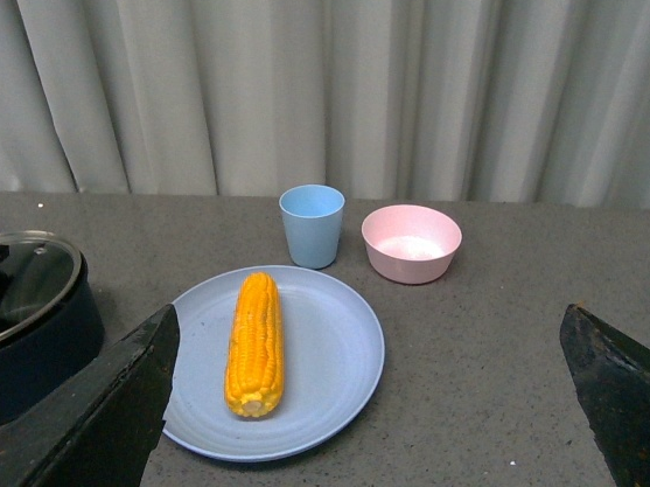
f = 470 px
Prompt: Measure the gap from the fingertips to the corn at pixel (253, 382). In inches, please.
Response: approx. 11.8 in

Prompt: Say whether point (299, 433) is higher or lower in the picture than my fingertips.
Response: lower

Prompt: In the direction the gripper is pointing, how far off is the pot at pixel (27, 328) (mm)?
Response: approx. 196 mm

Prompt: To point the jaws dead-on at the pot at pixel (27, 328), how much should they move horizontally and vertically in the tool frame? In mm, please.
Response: left 246 mm / down 196 mm

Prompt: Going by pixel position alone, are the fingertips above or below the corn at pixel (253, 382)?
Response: above

